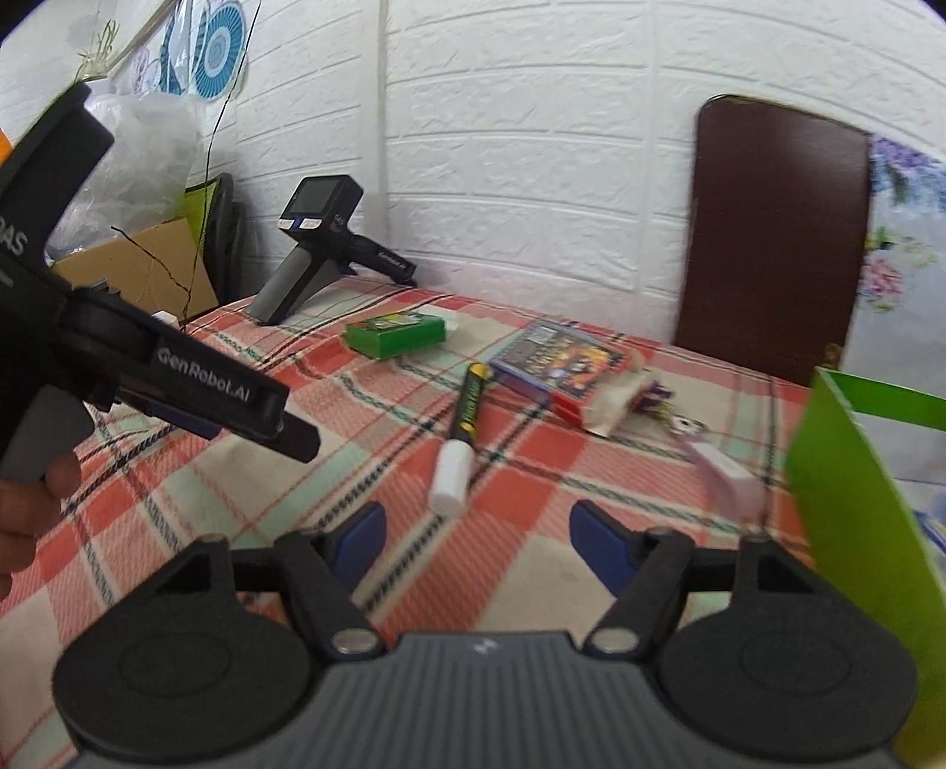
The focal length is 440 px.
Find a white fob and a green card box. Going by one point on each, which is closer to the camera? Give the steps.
White fob: pixel (719, 468), depth ≈ 20.8 cm
Green card box: pixel (395, 335), depth ≈ 31.6 cm
Depths: 20.8 < 31.6
Answer: white fob
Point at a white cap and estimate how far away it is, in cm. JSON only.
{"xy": [452, 478], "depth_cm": 21.0}
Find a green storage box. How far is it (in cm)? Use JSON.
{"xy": [852, 503], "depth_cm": 14.1}
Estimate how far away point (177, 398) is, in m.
0.12
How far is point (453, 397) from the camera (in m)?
0.30
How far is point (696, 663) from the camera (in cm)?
4.8
